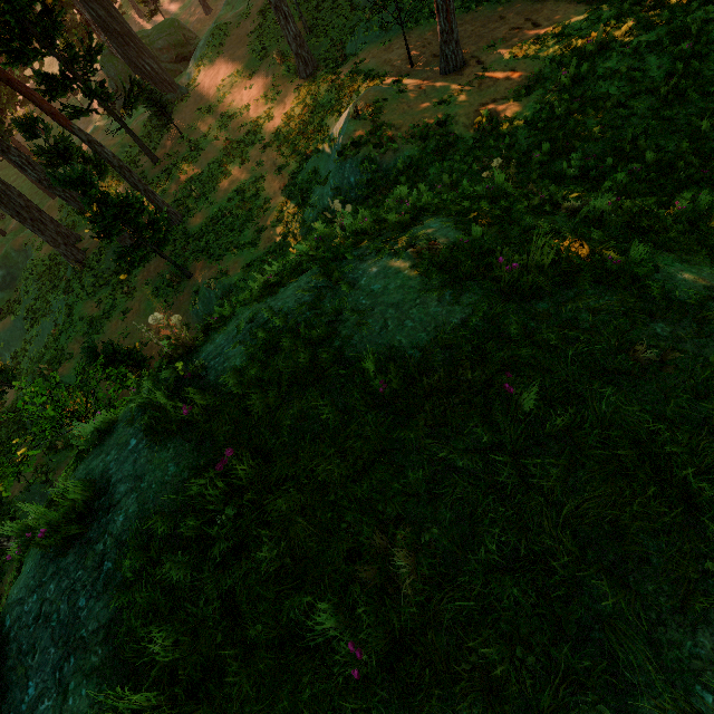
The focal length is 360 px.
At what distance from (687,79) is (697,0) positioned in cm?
291

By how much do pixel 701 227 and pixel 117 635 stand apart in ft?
24.8

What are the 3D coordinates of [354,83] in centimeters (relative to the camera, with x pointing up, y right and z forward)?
(1301, -13, 1695)

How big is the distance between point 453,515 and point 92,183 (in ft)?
58.1

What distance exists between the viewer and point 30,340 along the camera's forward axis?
78.5 ft

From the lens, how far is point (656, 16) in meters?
9.21

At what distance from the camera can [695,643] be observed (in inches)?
69.7

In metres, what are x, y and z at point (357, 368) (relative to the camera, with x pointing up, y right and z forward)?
(-0.11, 0.01, 3.29)

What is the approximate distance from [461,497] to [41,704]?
138 inches

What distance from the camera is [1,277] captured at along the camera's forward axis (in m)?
28.3

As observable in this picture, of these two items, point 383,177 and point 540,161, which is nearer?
point 540,161

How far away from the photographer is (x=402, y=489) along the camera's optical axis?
2529 mm

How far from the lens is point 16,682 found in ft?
9.48

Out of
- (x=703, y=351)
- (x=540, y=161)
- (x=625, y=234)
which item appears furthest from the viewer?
(x=540, y=161)

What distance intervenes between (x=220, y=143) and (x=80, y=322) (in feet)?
44.3

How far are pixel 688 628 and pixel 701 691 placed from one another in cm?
24

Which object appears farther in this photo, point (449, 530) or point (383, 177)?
point (383, 177)

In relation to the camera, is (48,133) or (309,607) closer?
(309,607)

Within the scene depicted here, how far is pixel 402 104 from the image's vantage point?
12938mm

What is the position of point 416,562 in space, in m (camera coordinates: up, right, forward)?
(-1.32, 0.38, 2.30)

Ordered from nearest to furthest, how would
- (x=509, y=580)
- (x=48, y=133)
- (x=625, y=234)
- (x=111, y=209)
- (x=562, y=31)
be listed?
1. (x=509, y=580)
2. (x=625, y=234)
3. (x=562, y=31)
4. (x=111, y=209)
5. (x=48, y=133)

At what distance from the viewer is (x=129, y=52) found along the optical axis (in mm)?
23469

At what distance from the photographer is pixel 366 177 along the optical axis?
12531 mm
